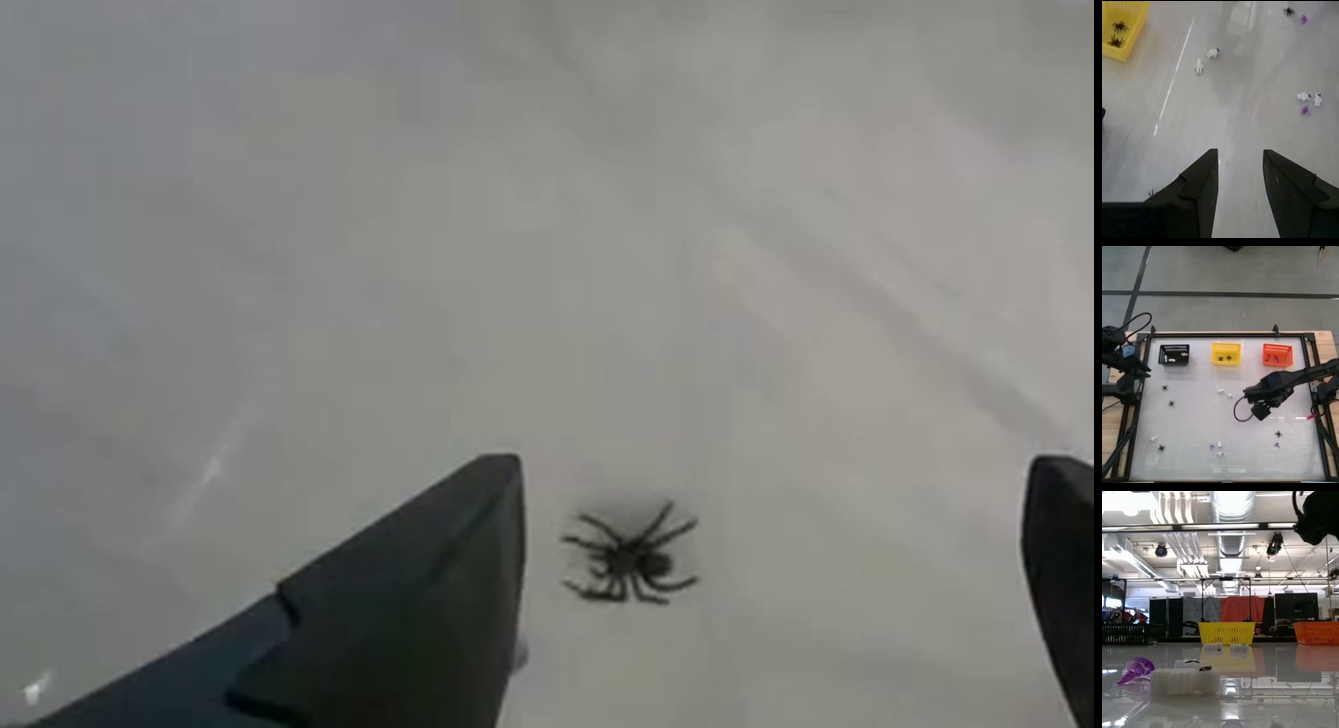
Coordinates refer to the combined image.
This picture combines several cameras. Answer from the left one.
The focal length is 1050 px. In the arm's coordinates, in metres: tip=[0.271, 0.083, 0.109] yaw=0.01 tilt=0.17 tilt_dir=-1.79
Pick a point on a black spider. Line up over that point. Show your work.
Black spider: pixel (629, 555)
Spot straight below the gripper: (778, 156)
Error right in the image ~ -0.033 m
Error up in the image ~ -0.100 m
Image right, in the arm's axes = (cos(yaw), sin(yaw)) = (cos(0.01), sin(0.01)) = (1.000, 0.010)
Image up, in the arm's axes = (-sin(yaw), cos(yaw)) = (-0.010, 1.000)
Move = error right * image right + error up * image up = -0.033 * (1.000, 0.010) + (-0.100) * (-0.010, 1.000) = (-0.032, -0.100) m
New position = tip + move = (0.271, 0.083) + (-0.032, -0.100) = (0.239, -0.017) m
Distance to move = sqrt((-0.032)**2 + (-0.100)**2) = 0.105 m
Lined up before the move (within 0.02 m)? 0.105 >= 0.02, so no
